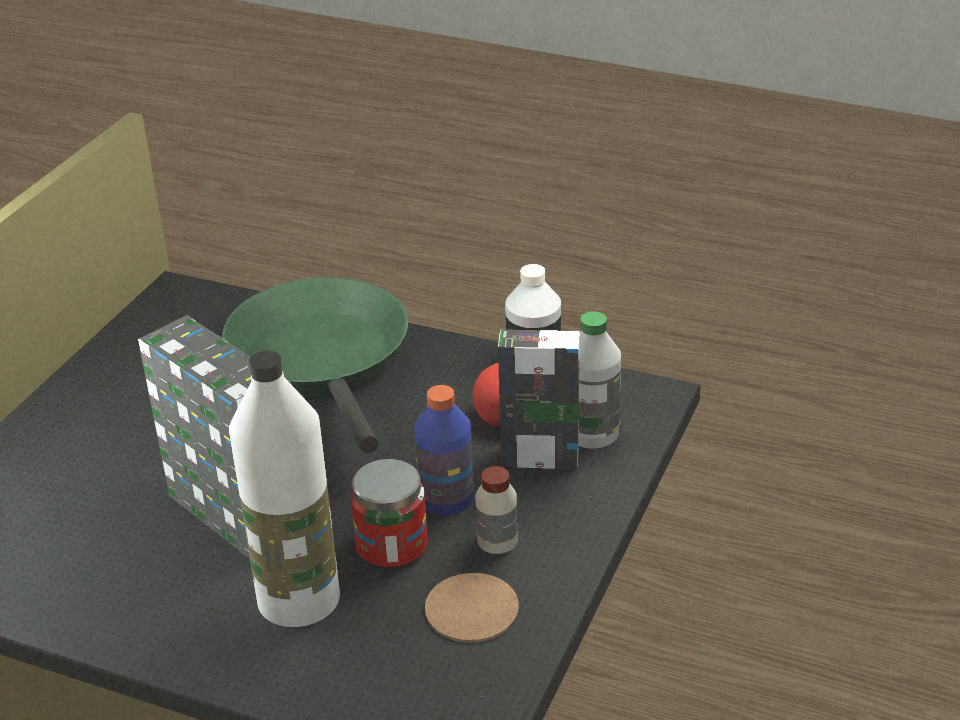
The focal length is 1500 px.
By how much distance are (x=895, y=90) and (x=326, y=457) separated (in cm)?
321.3

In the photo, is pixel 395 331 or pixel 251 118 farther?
pixel 251 118

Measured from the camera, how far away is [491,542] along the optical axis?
1.637 m

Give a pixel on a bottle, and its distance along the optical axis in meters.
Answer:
(284,498), 1.463 meters

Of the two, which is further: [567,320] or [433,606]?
[567,320]

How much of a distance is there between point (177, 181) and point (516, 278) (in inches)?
44.24

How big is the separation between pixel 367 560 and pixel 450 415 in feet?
0.595

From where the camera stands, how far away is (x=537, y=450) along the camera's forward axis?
1746 millimetres

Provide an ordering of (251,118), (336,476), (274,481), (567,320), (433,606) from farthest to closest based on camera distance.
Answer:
(251,118) > (567,320) > (336,476) > (433,606) > (274,481)

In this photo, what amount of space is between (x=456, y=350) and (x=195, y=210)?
238.8 cm

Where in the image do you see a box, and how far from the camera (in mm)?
[539,398], 1702 mm

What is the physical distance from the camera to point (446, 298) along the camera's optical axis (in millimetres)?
3782

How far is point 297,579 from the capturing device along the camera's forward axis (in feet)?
5.008

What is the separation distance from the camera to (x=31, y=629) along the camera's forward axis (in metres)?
1.574

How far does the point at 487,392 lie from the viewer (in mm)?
1784

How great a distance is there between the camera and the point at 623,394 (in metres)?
1.874

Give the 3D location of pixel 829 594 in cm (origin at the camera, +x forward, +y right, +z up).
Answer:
(288.8, 67.3, -45.1)

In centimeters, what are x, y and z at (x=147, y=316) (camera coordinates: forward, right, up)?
(205.3, -45.5, 6.0)

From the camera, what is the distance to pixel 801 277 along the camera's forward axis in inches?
149.92
